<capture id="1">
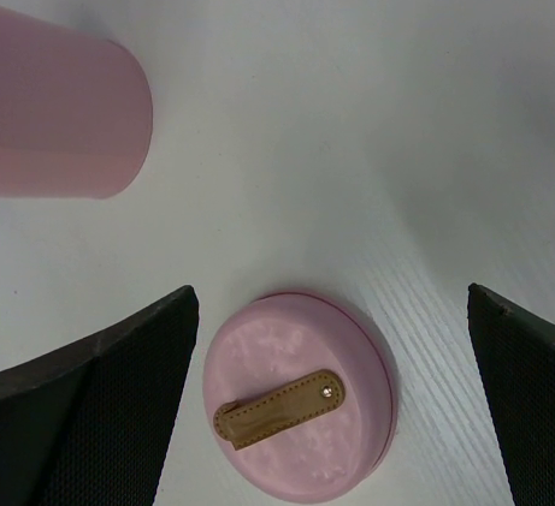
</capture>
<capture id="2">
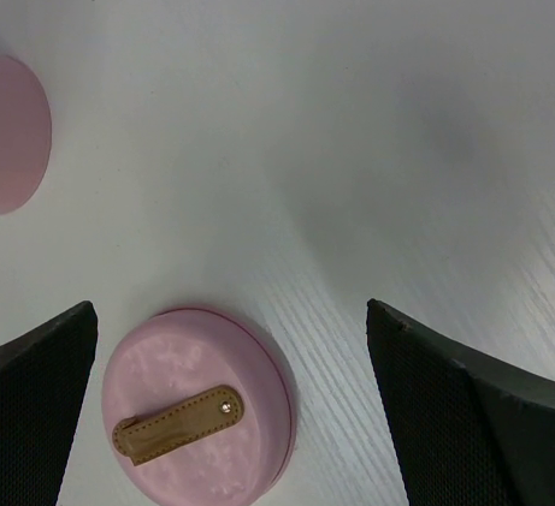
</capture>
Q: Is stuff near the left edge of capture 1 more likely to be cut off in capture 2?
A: Yes.
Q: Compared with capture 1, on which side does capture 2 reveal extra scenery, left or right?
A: Right.
